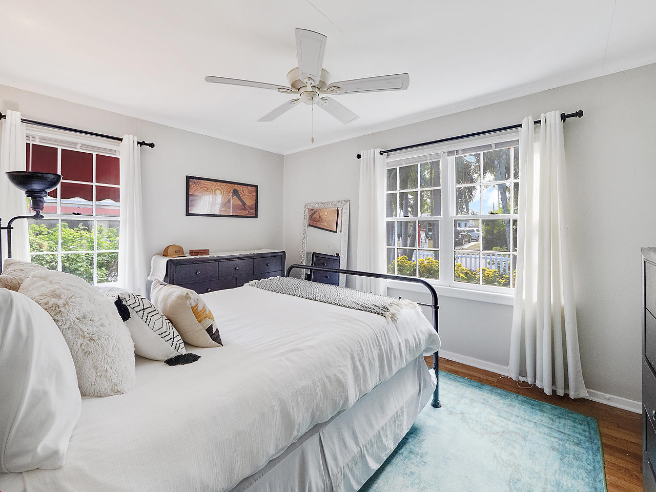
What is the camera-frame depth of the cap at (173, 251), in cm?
273.5
